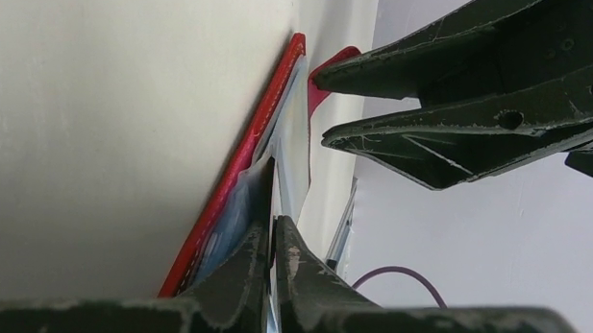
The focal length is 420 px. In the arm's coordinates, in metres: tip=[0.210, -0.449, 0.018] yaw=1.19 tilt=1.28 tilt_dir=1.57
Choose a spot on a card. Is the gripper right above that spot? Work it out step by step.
Card: pixel (267, 193)
Going straight down, the gripper lands at: (245, 220)
Offset right in the picture ≈ 0.007 m
Offset up in the picture ≈ 0.008 m
Picture right, in the arm's axes = (cos(yaw), sin(yaw)) = (cos(1.19), sin(1.19)) = (0.372, 0.928)
Picture up, in the arm's axes = (-sin(yaw), cos(yaw)) = (-0.928, 0.372)
Move = offset right × picture right + offset up × picture up = 0.007 × (0.372, 0.928) + 0.008 × (-0.928, 0.372) = (-0.005, 0.009) m
Target = tip + move = (0.210, -0.449) + (-0.005, 0.009) = (0.205, -0.440) m
Distance to move = √((-0.005)² + 0.009²) = 0.010 m
Lined up (within 0.02 m)? 0.010 < 0.02, so yes
